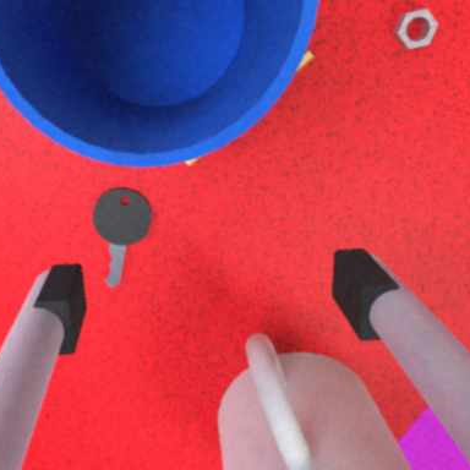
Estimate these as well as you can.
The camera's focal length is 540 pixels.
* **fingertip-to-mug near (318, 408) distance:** 9 cm.
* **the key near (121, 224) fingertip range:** 8 cm.
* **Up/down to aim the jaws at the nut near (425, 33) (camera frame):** Up.
